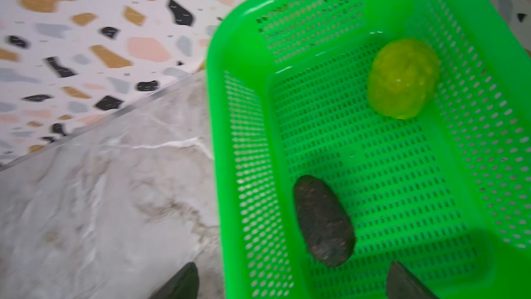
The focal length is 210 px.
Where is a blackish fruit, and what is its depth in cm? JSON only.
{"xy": [325, 220], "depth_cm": 20.3}
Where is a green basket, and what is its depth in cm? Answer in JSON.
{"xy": [225, 95], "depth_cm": 24.0}
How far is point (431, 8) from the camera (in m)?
0.212
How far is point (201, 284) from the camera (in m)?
0.286
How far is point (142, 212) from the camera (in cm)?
34.7
